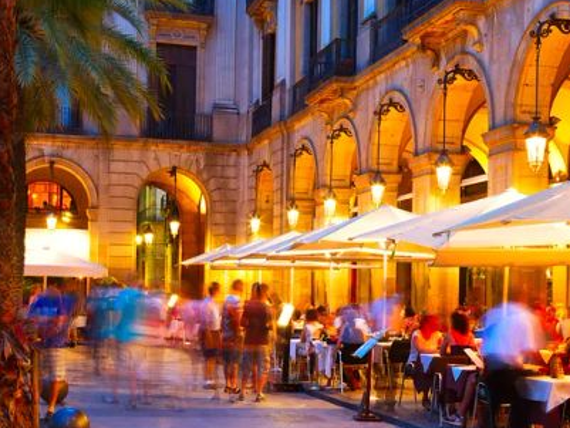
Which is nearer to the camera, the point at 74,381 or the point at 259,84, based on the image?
the point at 74,381

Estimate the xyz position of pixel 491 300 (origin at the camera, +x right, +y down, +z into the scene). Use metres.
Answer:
(3.73, 1.57, 19.97)

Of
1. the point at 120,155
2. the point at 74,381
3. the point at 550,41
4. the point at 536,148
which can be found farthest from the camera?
the point at 120,155

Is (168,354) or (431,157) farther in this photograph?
(168,354)

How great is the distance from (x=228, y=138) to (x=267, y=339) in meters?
21.9

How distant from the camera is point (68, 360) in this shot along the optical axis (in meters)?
25.5

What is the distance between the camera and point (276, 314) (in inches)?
1015

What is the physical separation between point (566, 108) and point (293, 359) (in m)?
8.26

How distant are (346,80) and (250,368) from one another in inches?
407

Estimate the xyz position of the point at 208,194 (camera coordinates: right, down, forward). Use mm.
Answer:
(-2600, -678, 37524)

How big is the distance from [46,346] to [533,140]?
26.5 feet

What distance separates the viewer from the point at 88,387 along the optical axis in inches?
745

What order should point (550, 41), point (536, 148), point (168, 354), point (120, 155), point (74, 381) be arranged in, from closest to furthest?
point (536, 148)
point (550, 41)
point (74, 381)
point (168, 354)
point (120, 155)

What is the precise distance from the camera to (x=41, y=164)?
1423 inches

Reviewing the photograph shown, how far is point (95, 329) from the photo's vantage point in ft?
56.9

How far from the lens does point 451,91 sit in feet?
67.6

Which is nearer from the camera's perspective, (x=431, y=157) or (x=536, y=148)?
(x=536, y=148)

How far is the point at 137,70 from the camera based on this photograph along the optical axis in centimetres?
3603

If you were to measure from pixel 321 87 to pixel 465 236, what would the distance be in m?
13.3

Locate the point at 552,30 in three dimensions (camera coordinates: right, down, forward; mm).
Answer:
(4059, -2784, 16586)

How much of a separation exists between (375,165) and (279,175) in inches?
332

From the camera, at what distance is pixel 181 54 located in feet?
124

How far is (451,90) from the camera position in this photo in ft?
67.5
